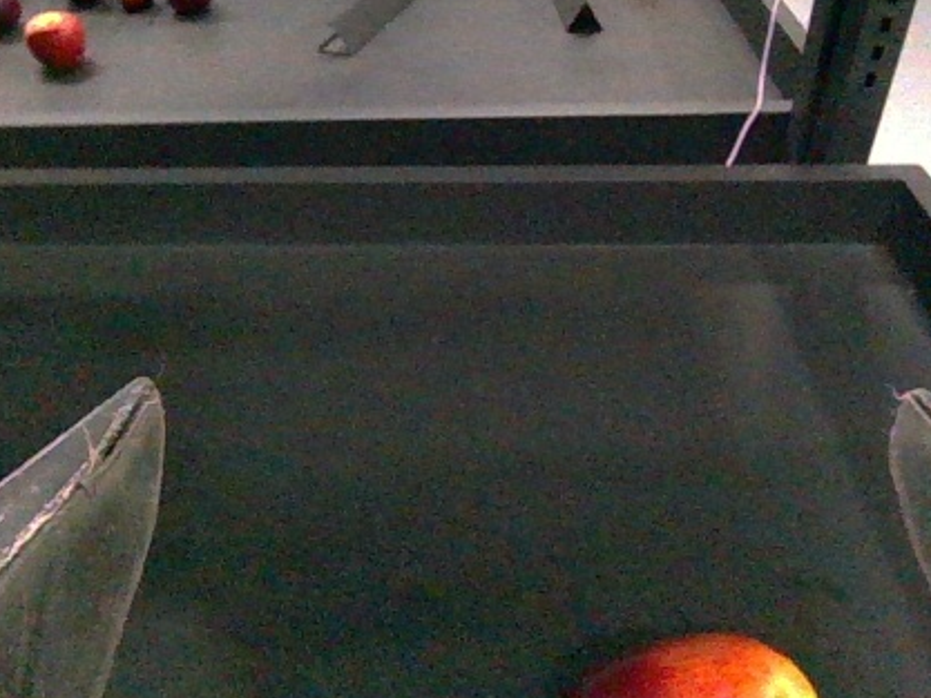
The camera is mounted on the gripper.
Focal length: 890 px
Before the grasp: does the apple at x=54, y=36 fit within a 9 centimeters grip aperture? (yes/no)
yes
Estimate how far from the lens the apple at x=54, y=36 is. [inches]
roughly 43.0 inches
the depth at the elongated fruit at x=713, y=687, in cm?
roughly 41.9 centimeters
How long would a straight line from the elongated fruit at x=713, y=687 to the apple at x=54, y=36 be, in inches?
roughly 40.0 inches
